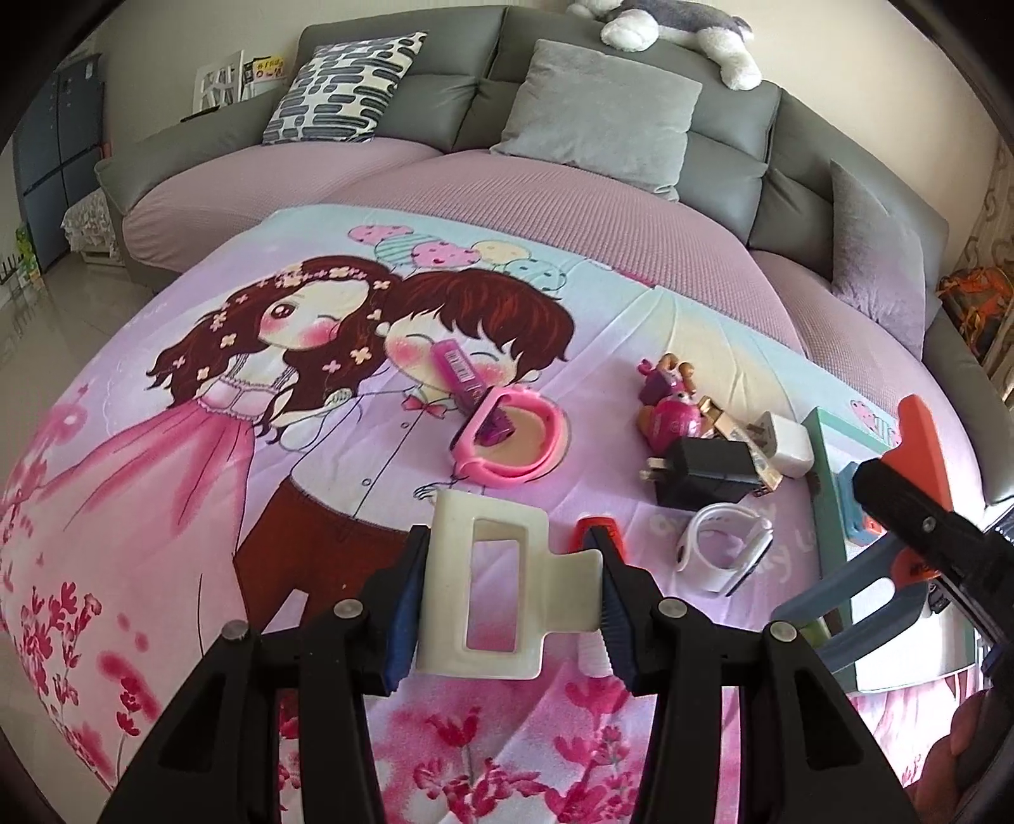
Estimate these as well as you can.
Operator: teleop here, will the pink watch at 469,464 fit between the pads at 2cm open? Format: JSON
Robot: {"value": false}
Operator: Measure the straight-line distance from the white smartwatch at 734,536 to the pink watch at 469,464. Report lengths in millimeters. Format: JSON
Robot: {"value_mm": 166}
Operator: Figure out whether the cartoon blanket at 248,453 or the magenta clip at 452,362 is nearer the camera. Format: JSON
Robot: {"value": "cartoon blanket"}
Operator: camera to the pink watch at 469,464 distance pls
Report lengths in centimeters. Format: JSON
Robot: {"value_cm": 19.1}
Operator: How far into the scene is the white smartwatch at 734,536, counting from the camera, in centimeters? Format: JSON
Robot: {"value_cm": 20.4}
